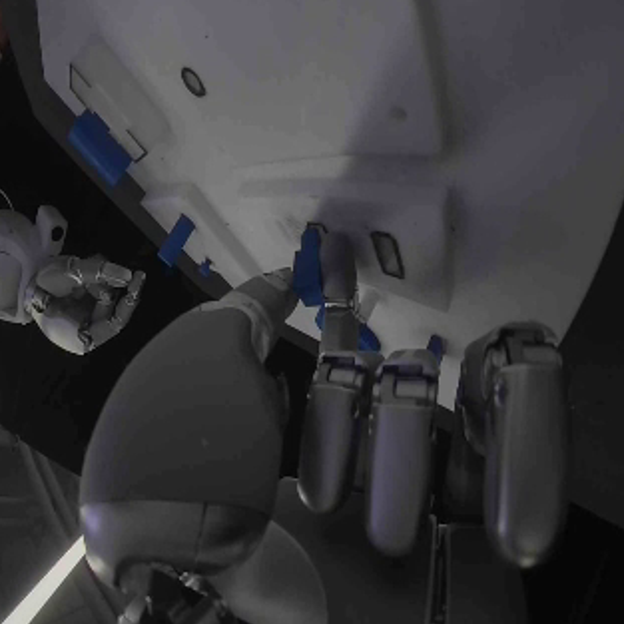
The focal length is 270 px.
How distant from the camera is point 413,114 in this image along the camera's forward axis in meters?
0.06

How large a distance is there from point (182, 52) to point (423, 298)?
0.13 metres

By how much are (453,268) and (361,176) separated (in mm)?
48

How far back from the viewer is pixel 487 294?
10.1cm

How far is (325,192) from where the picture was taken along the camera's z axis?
0.353 ft

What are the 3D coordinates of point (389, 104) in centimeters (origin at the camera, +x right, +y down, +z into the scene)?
(2.1, -4.3, 6.2)

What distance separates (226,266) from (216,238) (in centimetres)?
5.3

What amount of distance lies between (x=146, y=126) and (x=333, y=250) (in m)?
0.13

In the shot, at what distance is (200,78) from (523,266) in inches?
5.23

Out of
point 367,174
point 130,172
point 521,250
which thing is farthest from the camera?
point 130,172

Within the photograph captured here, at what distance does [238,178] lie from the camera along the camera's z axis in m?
0.15

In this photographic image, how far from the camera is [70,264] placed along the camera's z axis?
0.22 m

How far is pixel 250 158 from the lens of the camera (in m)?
0.11

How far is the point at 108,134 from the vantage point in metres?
0.17

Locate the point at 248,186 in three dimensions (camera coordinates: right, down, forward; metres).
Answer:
(-0.036, -0.058, 0.145)

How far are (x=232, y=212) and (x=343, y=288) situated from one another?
117 mm

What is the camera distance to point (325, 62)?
61 mm

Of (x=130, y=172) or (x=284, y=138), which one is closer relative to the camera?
(x=284, y=138)

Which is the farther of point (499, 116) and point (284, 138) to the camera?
point (284, 138)

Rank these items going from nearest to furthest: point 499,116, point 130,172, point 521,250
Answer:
point 499,116, point 521,250, point 130,172

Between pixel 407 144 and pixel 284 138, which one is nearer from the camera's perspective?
pixel 407 144

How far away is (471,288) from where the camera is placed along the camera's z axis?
0.11m

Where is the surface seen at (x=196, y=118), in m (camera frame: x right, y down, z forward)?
(-0.055, -0.077, 0.112)
